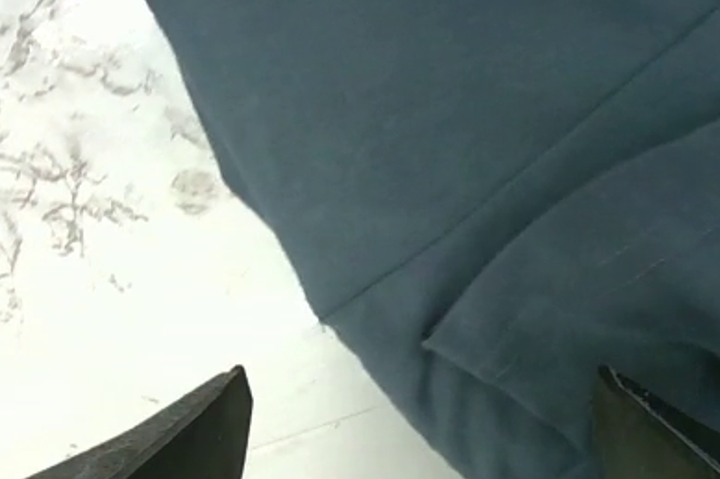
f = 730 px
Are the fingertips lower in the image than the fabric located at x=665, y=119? yes
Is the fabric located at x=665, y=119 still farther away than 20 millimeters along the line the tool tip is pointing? yes
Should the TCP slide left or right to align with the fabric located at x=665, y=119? right
